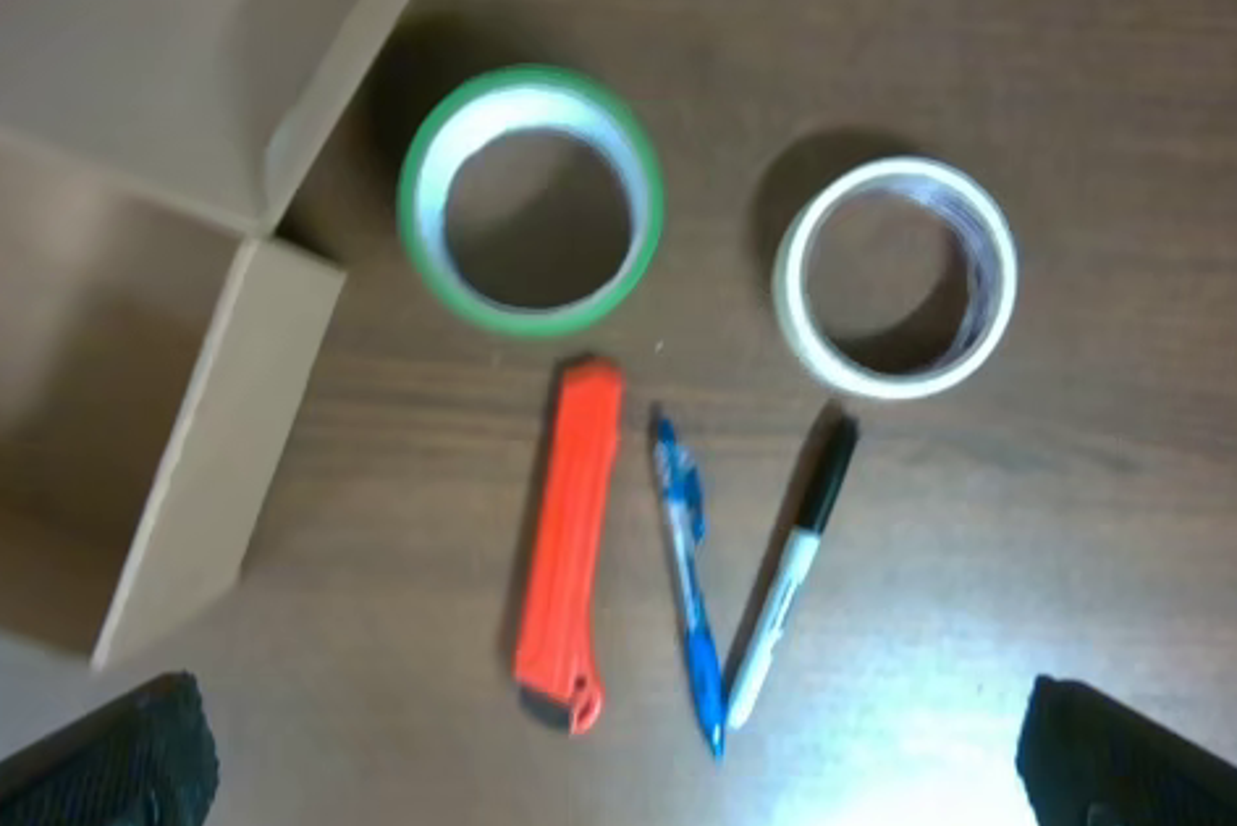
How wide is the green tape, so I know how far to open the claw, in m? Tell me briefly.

Best guess: 0.090 m.

